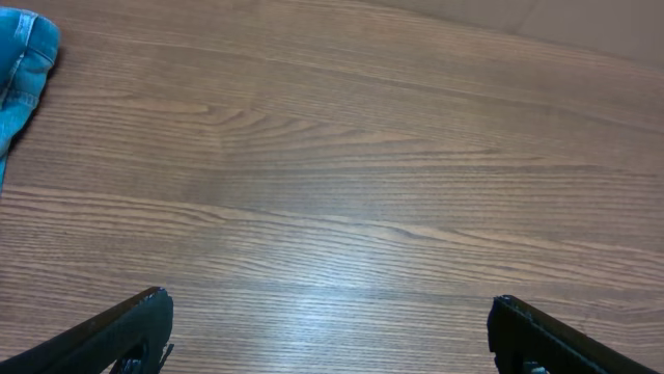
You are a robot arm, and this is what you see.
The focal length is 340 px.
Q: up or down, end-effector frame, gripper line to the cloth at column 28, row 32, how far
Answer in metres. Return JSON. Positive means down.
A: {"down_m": -0.064}
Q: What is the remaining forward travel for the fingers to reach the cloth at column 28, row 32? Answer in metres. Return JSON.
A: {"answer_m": 0.286}
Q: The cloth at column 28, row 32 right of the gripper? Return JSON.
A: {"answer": false}
